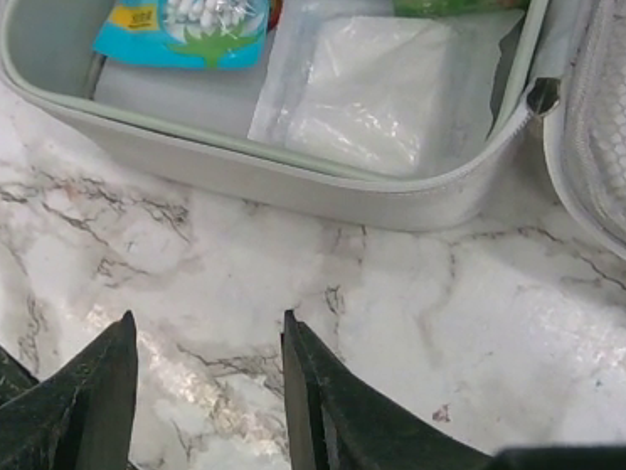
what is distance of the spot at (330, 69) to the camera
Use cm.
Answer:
That's 30.6 cm.
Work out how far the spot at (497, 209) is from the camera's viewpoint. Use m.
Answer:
It's about 0.305 m away.
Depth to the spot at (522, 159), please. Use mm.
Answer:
307 mm, roughly.
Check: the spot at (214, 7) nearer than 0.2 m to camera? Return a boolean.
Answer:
false
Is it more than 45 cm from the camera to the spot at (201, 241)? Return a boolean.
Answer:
false
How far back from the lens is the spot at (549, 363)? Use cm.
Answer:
About 29.0 cm from the camera.
